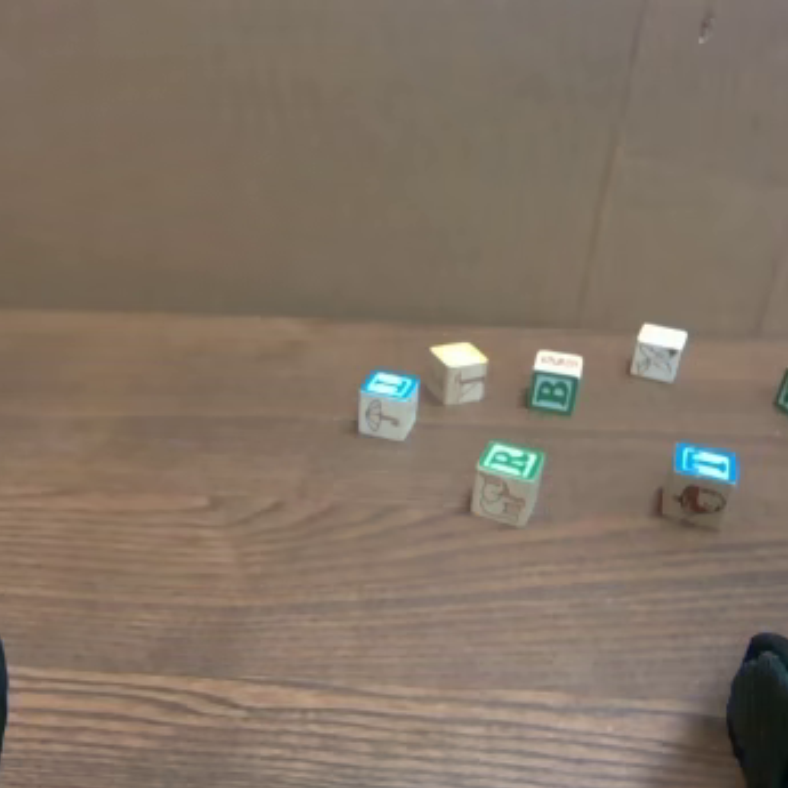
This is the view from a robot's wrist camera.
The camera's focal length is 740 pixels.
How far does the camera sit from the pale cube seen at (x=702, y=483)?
About 14.9 inches.
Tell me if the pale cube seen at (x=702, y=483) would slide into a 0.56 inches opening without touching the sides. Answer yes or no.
No.
